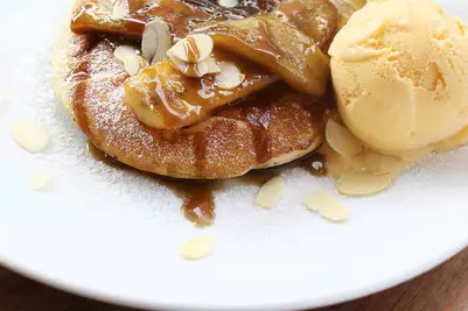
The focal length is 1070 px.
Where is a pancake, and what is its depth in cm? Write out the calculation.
Position in the image: (229, 124)
Endpoints: (72, 14), (308, 152)
Span in pixels = √((308 - 72)² + (152 - 14)²) = 273 px
Real span ≈ 11.7 cm
Depth = focal length · real span / span in pixels = 1070 · 11.7 / 273 = 45.9 cm
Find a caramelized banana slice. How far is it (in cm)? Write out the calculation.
Position in the image: (190, 93)
Endpoints: (127, 104), (274, 75)
Span in pixels = √((274 - 127)² + (104 - 75)²) = 150 px
Real span ≈ 6.2 cm
Depth = focal length · real span / span in pixels = 1070 · 6.2 / 150 = 44.2 cm
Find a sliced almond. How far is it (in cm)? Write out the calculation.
Position in the image: (363, 183)
Endpoints: (337, 185), (391, 181)
Span in pixels = √((391 - 337)² + (185 - 181)²) = 54 px
Real span ≈ 2.2 cm
Depth = focal length · real span / span in pixels = 1070 · 2.2 / 54 = 43.6 cm
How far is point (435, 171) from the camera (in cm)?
44.1
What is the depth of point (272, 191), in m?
0.439
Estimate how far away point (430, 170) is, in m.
0.442
